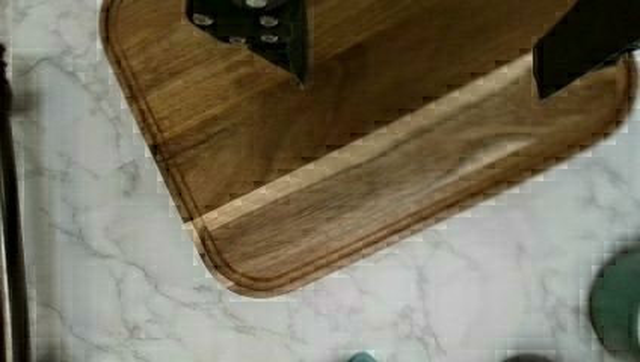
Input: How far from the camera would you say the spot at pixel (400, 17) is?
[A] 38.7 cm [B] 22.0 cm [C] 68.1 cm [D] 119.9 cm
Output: [A] 38.7 cm
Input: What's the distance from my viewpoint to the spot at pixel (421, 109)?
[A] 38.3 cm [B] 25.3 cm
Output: [A] 38.3 cm
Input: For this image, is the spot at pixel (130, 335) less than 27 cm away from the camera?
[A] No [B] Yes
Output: [A] No
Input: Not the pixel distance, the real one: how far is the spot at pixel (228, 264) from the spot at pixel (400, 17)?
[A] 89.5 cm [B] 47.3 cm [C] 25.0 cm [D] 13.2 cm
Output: [C] 25.0 cm
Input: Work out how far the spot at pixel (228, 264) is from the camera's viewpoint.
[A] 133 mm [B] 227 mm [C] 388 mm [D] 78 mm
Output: [C] 388 mm
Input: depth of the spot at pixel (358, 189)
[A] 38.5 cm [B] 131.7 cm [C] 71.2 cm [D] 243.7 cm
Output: [A] 38.5 cm
